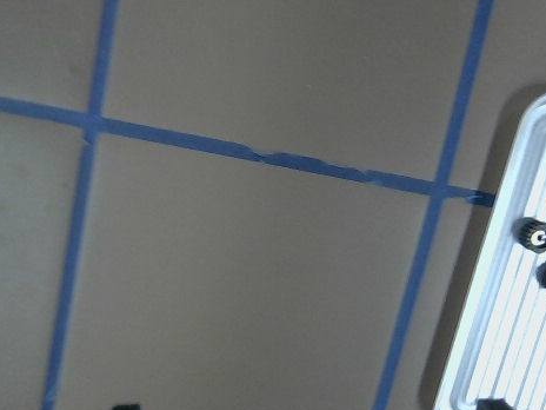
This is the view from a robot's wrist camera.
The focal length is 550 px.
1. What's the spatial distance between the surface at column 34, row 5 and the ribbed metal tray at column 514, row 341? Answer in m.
0.400 m
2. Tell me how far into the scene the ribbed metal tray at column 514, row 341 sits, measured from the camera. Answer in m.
0.394 m
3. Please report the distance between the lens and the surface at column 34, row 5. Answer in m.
0.352 m
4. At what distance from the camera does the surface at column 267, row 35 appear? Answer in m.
0.358 m
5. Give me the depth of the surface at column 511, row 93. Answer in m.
0.367 m
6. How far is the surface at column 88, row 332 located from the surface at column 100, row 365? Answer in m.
0.026 m
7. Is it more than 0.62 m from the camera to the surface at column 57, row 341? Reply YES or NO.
NO
